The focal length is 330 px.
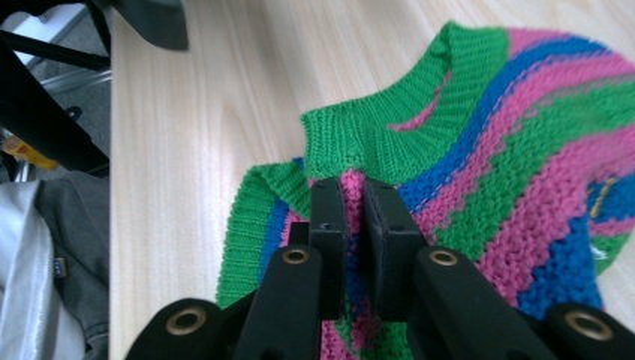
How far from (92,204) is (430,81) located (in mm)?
284

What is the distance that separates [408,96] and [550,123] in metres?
0.066

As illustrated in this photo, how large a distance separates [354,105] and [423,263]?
10.5cm

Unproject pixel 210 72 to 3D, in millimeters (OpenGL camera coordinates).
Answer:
(-63, 63, -192)

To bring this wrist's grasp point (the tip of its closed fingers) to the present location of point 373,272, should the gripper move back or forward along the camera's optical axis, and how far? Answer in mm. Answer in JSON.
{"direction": "back", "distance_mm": 32}

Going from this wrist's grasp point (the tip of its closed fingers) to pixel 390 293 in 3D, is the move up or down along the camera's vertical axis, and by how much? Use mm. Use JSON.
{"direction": "down", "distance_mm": 19}

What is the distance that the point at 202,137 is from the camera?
6.84 inches

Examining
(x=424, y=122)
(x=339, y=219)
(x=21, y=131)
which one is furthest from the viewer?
(x=21, y=131)

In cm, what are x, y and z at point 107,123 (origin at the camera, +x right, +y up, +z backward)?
(-69.5, 18.6, -107.1)

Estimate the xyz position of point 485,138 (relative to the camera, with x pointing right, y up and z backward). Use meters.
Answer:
(0.052, 0.013, -0.100)

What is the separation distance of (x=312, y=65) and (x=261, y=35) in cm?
4.3

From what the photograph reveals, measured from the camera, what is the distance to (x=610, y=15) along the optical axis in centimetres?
16.1

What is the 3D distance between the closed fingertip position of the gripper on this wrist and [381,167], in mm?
19

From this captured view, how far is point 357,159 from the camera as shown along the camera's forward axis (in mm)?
113

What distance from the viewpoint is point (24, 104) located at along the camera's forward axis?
1.149 ft

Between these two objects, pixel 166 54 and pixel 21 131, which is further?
pixel 21 131

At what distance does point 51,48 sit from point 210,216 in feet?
4.305

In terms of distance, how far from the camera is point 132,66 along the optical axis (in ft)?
0.671

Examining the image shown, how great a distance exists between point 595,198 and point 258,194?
0.344ft

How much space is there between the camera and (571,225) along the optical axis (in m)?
0.076

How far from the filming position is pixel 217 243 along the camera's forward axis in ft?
0.486

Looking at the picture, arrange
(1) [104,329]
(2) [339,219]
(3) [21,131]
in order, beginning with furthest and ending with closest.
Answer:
(3) [21,131], (1) [104,329], (2) [339,219]

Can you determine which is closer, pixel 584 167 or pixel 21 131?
pixel 584 167

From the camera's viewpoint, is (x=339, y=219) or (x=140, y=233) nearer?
(x=339, y=219)

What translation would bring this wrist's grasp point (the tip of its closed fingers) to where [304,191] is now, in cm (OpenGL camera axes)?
(-1.3, 0.2, -0.8)

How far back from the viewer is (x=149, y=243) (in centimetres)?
15.4

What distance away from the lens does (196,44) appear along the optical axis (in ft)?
0.669
